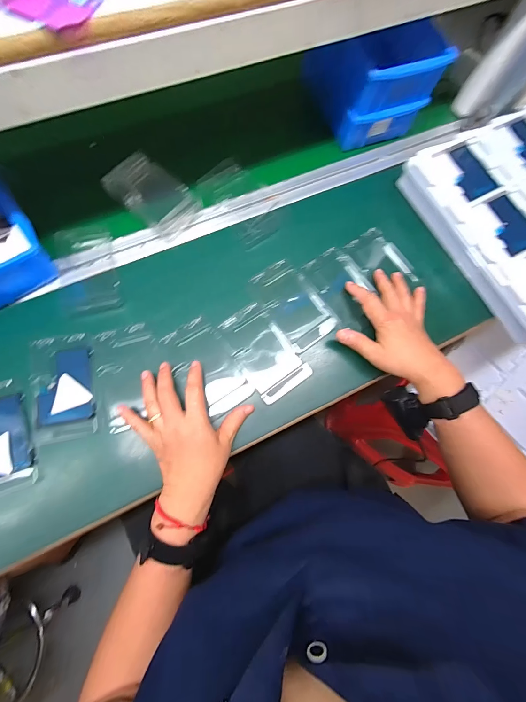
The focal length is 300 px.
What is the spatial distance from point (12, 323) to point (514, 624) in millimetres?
545

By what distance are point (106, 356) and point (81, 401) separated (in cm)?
6.0

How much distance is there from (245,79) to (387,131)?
25.7 cm

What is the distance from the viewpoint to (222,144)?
569 millimetres

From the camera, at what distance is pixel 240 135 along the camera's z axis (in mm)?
573

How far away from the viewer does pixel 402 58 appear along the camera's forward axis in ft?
1.507

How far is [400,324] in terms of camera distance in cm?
38.2

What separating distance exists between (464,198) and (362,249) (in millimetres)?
164

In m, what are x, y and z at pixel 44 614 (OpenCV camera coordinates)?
(-0.591, 0.713, 0.811)

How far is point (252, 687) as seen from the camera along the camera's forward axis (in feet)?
0.525

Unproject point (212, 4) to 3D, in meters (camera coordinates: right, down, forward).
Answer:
(-0.042, -0.287, 0.249)

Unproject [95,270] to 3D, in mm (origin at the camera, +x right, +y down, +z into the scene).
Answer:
(-225, -108, 403)

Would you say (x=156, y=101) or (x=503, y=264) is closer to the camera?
(x=503, y=264)

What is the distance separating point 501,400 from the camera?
655 mm

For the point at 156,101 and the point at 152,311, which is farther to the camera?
the point at 156,101

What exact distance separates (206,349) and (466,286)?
1.368 ft

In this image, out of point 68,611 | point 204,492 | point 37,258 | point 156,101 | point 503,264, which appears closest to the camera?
point 204,492

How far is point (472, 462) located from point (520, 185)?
0.418 meters

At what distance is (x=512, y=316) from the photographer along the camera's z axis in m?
0.421

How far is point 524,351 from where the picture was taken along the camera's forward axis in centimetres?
69.0

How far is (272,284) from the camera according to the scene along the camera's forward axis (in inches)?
16.81

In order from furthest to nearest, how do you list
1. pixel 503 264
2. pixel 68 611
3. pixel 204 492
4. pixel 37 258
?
1. pixel 68 611
2. pixel 503 264
3. pixel 37 258
4. pixel 204 492

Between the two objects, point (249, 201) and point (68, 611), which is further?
point (68, 611)
